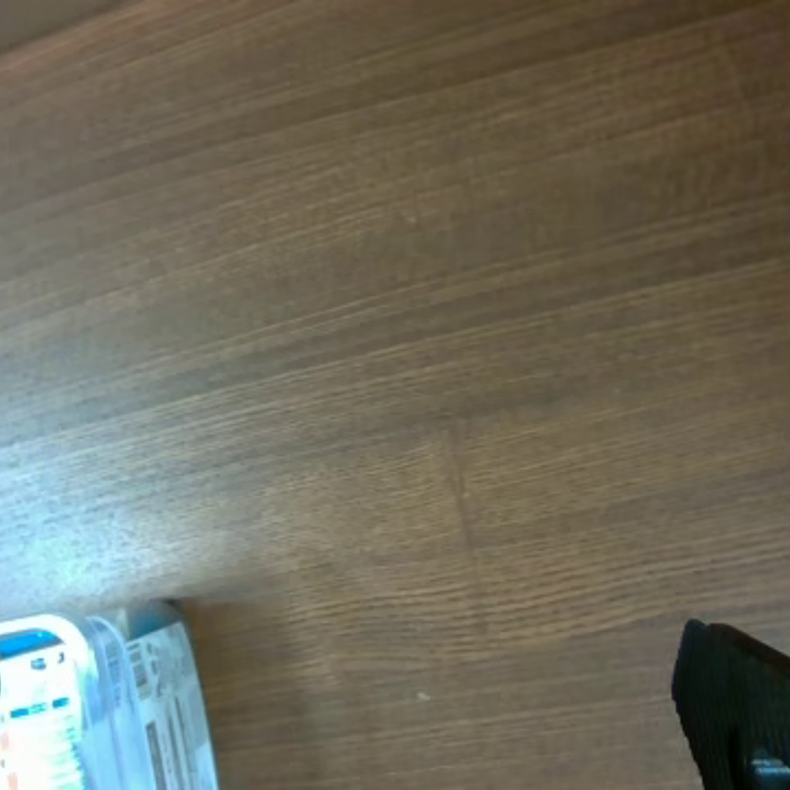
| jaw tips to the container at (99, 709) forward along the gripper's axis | 12.3 cm |
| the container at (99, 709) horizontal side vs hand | Left |
